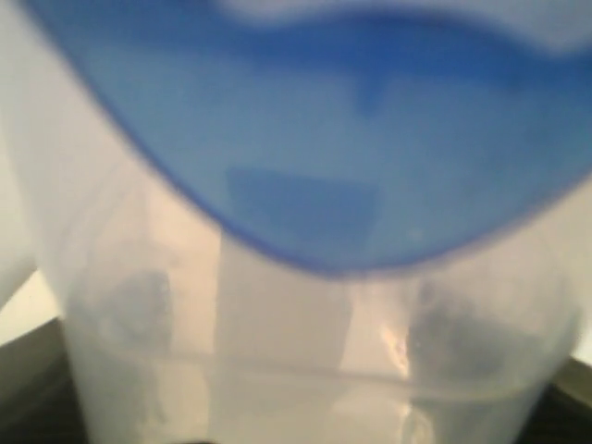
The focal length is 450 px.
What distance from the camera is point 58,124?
0.26 metres
